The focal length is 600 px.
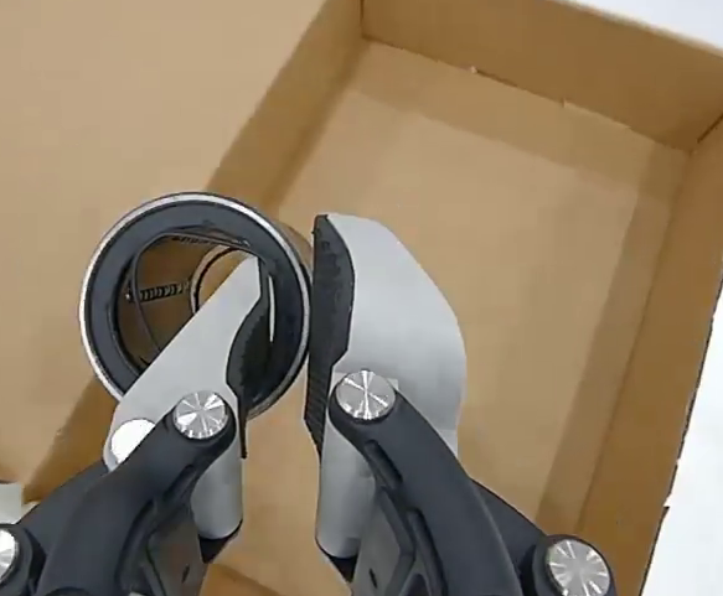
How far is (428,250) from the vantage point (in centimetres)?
32.4

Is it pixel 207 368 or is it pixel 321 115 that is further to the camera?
pixel 321 115

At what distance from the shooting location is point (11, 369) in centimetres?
24.0

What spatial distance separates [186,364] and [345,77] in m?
0.292

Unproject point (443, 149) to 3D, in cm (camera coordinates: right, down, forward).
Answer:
(4.3, -8.3, 34.4)

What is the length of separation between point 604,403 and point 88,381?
236 millimetres

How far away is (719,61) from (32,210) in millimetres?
342

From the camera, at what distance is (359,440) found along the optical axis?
87 millimetres

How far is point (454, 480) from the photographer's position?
82 millimetres

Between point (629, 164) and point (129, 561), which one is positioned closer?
point (129, 561)

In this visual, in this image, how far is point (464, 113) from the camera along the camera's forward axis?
1.157 feet

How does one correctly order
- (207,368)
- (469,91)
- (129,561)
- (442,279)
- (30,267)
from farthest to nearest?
(469,91) > (442,279) > (30,267) > (207,368) > (129,561)

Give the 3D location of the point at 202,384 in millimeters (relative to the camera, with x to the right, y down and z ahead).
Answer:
(-27, 15, 96)

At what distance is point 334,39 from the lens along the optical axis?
1.071 feet

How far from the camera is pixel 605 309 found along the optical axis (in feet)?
1.042

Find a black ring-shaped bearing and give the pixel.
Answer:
(190,309)

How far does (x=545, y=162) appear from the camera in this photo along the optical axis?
0.345 meters

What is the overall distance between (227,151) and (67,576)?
231mm
